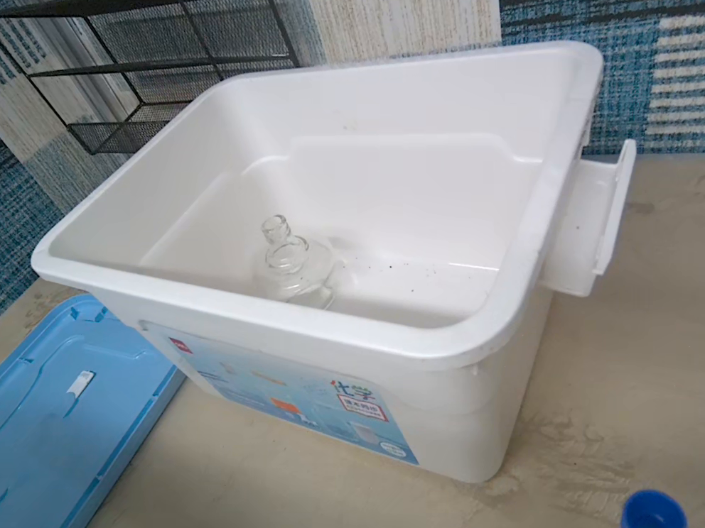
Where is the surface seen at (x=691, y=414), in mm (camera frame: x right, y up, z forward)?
(217, -91, 290)

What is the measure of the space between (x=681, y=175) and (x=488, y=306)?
376mm

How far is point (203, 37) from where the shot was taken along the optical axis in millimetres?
671

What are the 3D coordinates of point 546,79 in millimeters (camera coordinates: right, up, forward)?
(124, 108, 315)

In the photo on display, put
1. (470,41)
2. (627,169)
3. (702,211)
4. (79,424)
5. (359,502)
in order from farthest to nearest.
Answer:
1. (470,41)
2. (79,424)
3. (702,211)
4. (359,502)
5. (627,169)

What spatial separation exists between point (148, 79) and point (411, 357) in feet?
2.333

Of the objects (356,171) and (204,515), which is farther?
(356,171)

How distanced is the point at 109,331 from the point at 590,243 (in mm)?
503

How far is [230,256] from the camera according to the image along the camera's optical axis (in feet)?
1.486

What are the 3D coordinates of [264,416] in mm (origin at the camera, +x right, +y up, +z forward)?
(-73, -121, 395)

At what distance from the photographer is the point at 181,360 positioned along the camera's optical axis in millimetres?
368

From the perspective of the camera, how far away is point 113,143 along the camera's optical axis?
708 mm

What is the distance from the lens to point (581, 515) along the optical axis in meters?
0.269

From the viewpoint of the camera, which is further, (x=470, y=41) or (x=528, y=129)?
(x=470, y=41)

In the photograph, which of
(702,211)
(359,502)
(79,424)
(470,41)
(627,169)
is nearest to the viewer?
(627,169)

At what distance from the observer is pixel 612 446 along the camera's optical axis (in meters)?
0.291

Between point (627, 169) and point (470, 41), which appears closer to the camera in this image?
point (627, 169)

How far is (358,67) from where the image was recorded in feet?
1.253

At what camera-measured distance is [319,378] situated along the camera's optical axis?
268 mm

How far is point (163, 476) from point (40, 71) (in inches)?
24.69

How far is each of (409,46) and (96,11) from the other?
1.224ft

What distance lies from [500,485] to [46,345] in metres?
0.517

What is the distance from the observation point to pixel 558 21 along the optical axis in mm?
479
